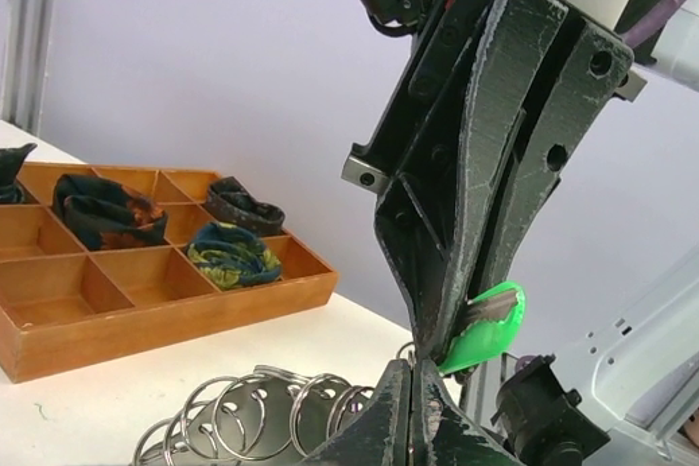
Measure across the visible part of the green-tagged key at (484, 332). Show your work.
Real span ≈ 2.8 cm
Endpoints: (468, 370), (509, 280)
Span in the image = √((509 − 468)² + (370 − 280)²) = 99 px
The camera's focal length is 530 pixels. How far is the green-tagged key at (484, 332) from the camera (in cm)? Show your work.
Distance = focal length × real span / span in the image = 530 × 2.8 / 99 = 15.0 cm
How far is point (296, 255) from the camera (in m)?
0.67
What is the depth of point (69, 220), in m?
0.48
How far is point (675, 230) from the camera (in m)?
0.67
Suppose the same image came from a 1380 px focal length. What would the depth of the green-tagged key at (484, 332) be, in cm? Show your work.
Distance = focal length × real span / span in the image = 1380 × 2.8 / 99 = 39.0 cm
